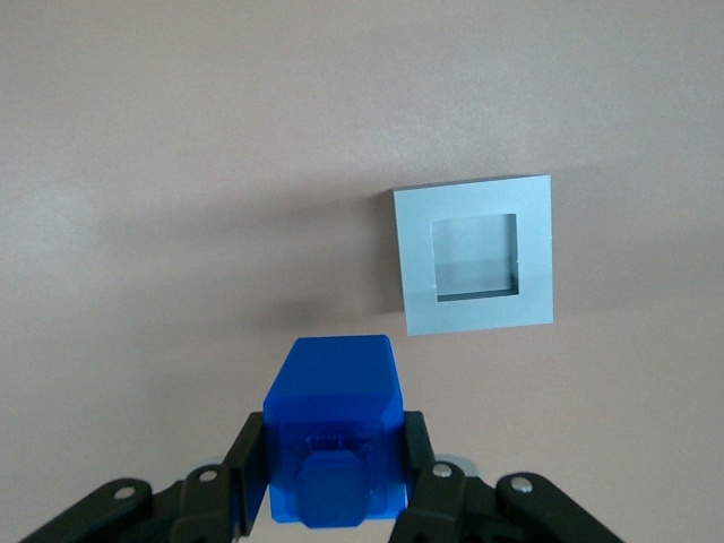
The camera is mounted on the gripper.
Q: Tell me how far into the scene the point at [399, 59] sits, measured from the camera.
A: 31.5 centimeters
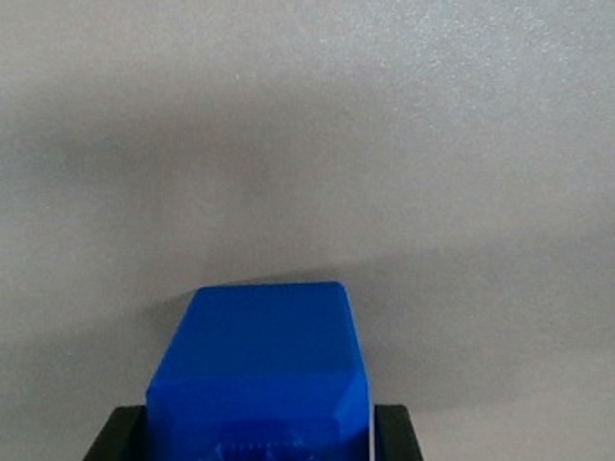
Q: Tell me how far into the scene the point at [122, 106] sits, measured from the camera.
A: 20.2 centimeters
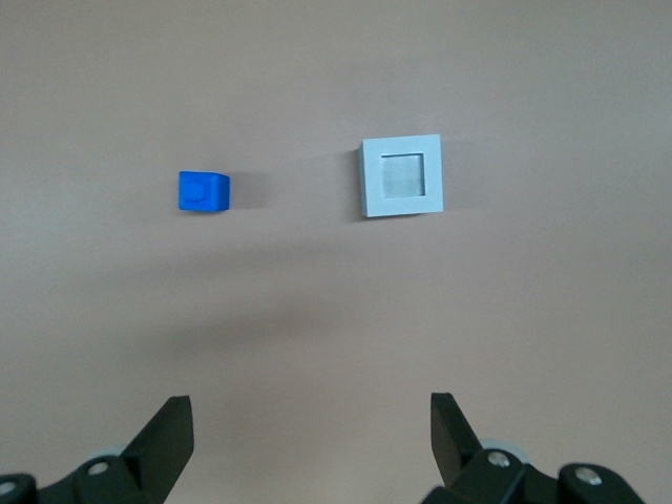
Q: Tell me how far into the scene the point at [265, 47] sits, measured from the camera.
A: 52.6 centimeters
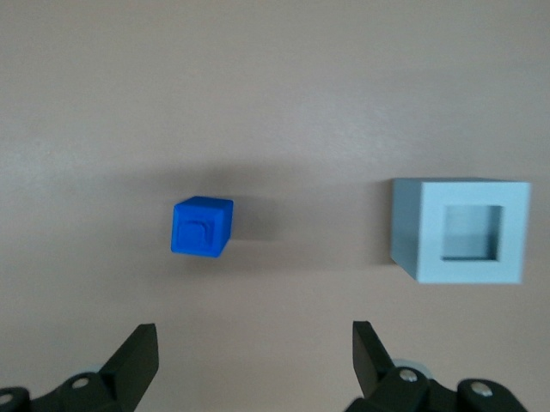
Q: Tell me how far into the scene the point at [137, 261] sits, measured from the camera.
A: 38.0 centimeters
